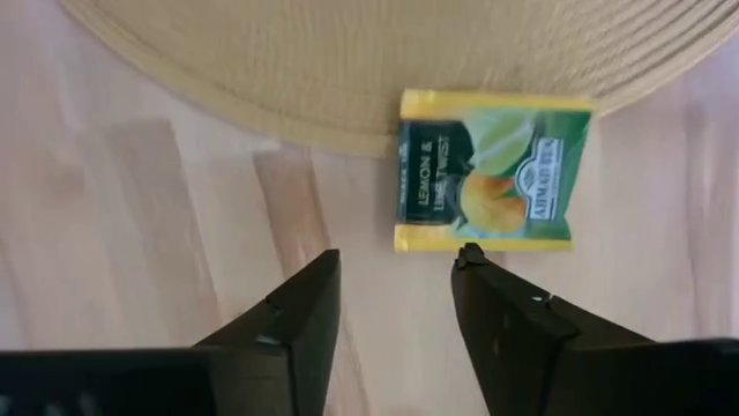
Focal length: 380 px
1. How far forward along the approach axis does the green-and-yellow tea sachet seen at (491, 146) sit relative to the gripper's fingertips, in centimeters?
5.3 cm
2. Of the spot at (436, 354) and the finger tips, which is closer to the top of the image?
the finger tips
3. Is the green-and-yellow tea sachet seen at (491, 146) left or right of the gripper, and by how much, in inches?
1.5 in to the right
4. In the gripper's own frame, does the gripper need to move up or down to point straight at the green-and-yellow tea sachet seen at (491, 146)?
up
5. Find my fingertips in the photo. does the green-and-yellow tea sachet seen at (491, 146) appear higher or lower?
higher
